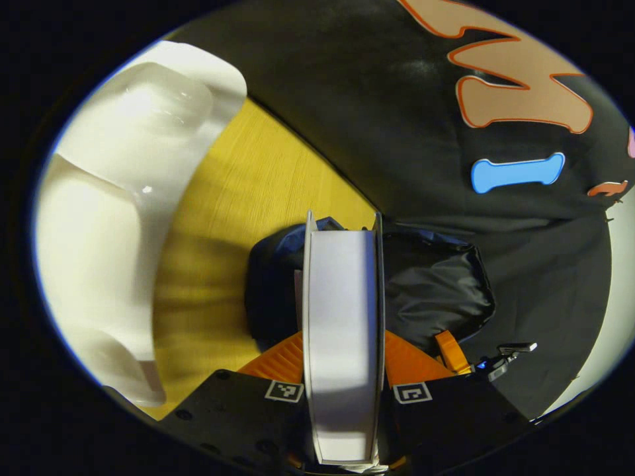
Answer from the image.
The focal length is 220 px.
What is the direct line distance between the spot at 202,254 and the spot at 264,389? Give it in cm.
22 centimetres

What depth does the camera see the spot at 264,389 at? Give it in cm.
6 centimetres

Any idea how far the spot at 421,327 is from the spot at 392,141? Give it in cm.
38 centimetres

